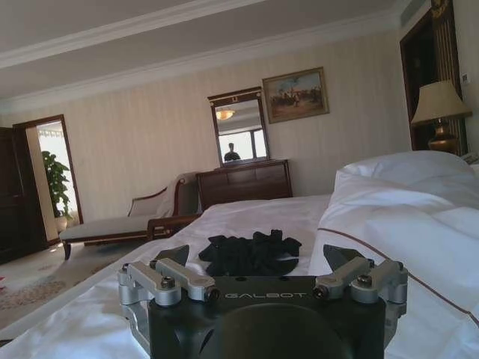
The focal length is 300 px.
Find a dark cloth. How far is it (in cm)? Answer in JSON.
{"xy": [233, 256], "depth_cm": 81.2}
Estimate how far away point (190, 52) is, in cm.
393.5
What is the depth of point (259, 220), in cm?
142.6
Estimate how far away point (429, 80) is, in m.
3.42
